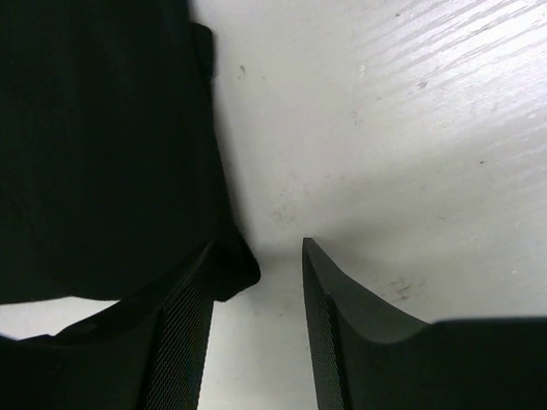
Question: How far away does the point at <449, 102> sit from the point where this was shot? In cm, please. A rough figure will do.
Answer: 12 cm

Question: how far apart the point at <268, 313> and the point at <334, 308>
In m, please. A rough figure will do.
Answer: 0.09 m

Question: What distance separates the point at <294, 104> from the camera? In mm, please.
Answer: 143 mm

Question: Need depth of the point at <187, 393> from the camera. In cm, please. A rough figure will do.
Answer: 10 cm

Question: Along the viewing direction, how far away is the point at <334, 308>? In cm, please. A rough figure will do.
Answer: 9 cm

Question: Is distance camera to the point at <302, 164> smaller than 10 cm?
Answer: no

